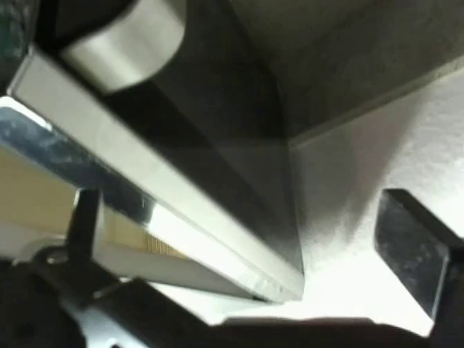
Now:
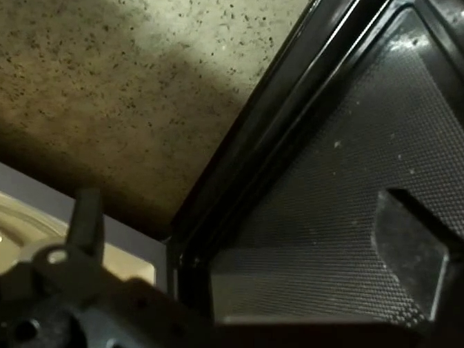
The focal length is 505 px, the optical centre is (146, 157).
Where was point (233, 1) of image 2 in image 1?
out of view
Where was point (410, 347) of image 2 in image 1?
on the gripper
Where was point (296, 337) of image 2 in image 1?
on the gripper
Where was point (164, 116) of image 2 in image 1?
out of view
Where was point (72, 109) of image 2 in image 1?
out of view
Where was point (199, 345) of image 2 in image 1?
on the gripper
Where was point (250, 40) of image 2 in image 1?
out of view
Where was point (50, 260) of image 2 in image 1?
on the gripper
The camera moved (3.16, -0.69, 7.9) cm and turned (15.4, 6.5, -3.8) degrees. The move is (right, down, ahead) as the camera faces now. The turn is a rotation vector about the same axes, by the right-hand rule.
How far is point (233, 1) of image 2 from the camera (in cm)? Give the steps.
Same point in image 1: out of view, so can't triangulate
Depth: about 34.2 cm
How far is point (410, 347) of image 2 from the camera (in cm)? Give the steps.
Same point in image 1: it moves with the camera, so can't triangulate
Depth: about 8.8 cm
